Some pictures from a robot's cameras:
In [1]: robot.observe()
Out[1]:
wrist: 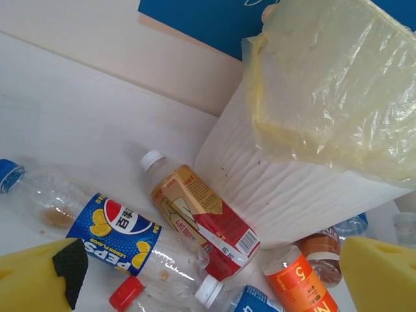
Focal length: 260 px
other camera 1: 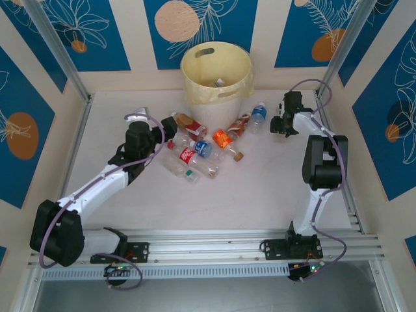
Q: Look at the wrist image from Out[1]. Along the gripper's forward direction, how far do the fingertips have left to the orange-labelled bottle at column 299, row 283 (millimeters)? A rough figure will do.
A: 143
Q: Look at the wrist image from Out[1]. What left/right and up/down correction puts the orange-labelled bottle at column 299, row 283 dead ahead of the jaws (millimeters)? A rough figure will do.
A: right 108; down 202
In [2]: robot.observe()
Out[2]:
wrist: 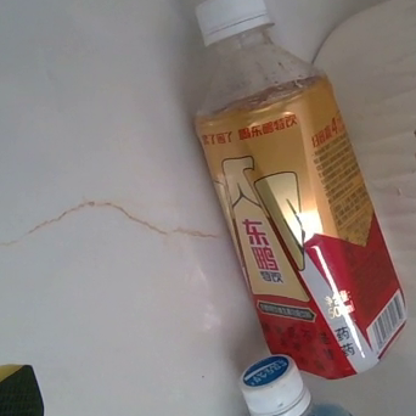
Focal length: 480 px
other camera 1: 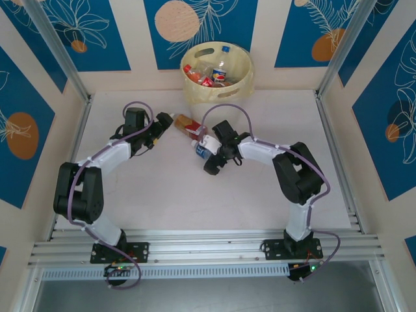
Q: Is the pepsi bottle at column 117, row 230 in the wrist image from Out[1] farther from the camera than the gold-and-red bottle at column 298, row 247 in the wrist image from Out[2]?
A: yes
